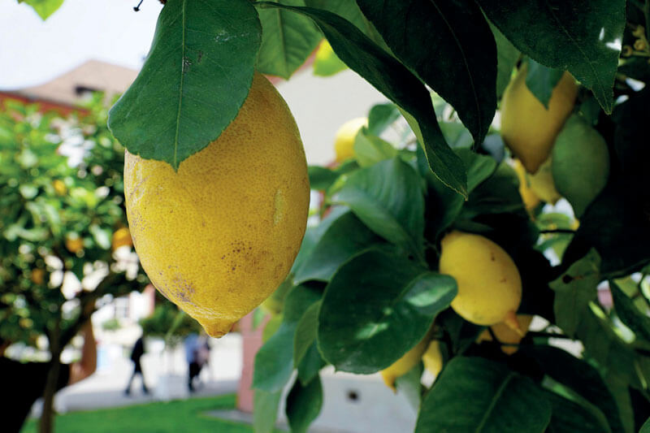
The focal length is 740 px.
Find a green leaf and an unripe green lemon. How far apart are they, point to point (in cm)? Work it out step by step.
Green leaf: at (379, 309), depth ≈ 47.4 cm
Unripe green lemon: at (580, 163), depth ≈ 50.9 cm
Difference in the image plane ≈ 17.1 cm
Depth difference = 50.9 − 47.4 = 3.5 cm
Total distance = √(difference in the image plane² + depth difference²) = √(17.1² + 3.5²) = 17.5 cm
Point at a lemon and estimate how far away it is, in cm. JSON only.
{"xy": [224, 214], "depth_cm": 33.7}
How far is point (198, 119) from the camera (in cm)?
30.9
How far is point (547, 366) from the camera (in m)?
0.52
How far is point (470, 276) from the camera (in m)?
0.47
